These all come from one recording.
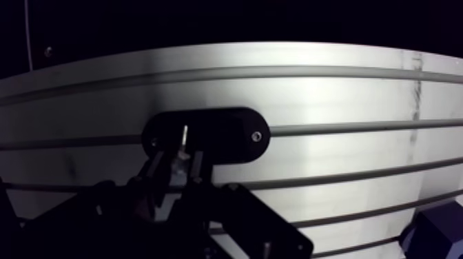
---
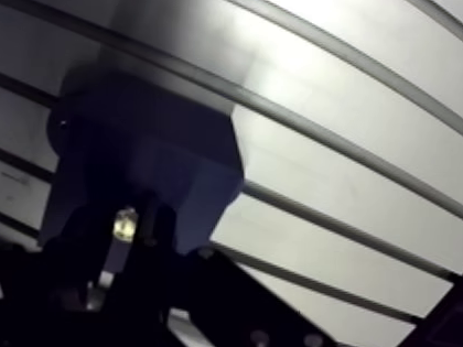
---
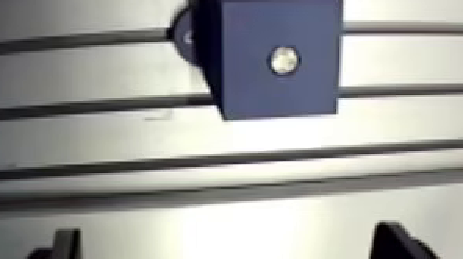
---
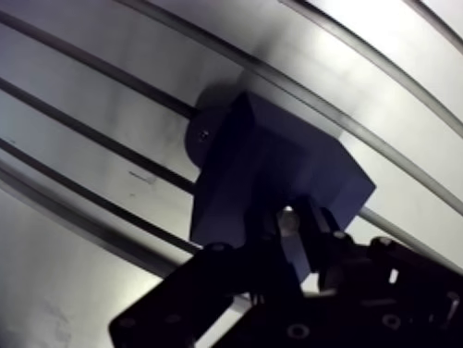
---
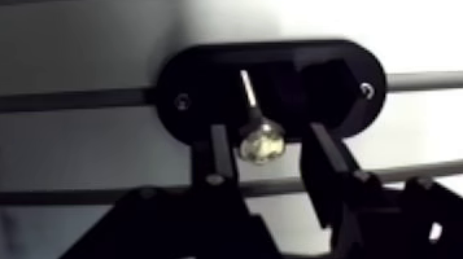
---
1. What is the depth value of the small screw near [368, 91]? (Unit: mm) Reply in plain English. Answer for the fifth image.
The depth is 220mm.
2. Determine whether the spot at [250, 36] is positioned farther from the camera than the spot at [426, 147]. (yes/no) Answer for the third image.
No.
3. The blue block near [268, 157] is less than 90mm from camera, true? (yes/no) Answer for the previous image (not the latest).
No.
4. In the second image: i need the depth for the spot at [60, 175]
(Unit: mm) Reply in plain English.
I'd say 171mm.
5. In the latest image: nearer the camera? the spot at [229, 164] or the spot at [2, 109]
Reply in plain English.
The spot at [229, 164], I think.
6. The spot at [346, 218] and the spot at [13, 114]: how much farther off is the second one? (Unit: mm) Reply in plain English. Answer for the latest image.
By about 79mm.
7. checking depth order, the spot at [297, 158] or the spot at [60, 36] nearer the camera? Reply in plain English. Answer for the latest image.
The spot at [60, 36], by the look of it.
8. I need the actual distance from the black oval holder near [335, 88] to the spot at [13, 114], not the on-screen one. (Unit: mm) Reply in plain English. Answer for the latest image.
Around 146mm, point to point.
